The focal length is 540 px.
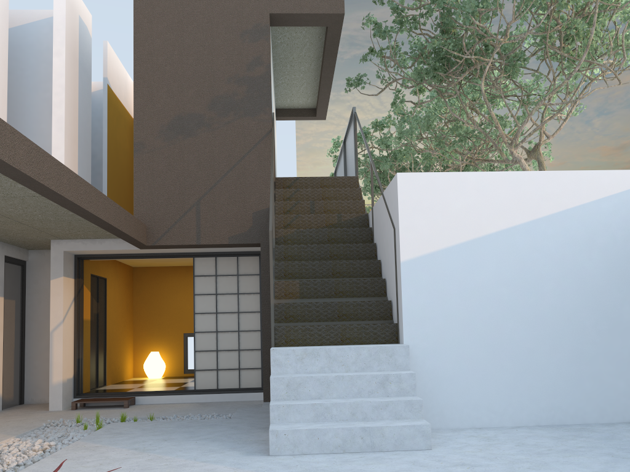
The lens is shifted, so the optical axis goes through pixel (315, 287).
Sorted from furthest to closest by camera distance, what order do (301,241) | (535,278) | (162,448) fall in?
(301,241), (535,278), (162,448)

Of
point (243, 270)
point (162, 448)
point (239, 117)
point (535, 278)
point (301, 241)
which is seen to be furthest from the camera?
point (243, 270)

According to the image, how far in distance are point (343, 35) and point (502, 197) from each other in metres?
17.1

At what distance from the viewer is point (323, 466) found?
3500 millimetres

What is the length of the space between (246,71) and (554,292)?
468 cm

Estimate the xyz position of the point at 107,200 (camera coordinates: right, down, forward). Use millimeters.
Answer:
(-2038, -851, 5331)

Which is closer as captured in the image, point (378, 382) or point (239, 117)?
point (378, 382)

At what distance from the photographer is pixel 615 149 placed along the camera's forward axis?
659 inches

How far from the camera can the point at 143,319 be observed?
399 inches

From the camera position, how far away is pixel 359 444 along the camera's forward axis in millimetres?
3859

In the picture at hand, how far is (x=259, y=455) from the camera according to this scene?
3.86 metres

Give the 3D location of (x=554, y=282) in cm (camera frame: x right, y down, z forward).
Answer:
(212, -4, 480)

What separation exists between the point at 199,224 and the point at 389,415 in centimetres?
383

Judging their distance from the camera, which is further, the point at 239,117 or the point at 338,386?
the point at 239,117

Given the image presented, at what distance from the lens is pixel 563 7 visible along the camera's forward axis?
6.60 m

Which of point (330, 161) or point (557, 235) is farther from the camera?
point (330, 161)

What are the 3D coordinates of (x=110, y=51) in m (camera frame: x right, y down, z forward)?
(-3.44, -3.97, 9.14)

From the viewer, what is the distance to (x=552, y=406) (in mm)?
4709

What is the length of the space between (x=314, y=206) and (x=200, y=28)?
279 cm

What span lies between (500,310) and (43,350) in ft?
20.5

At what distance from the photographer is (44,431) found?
553cm

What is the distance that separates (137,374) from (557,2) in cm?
862

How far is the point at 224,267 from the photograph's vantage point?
758 centimetres
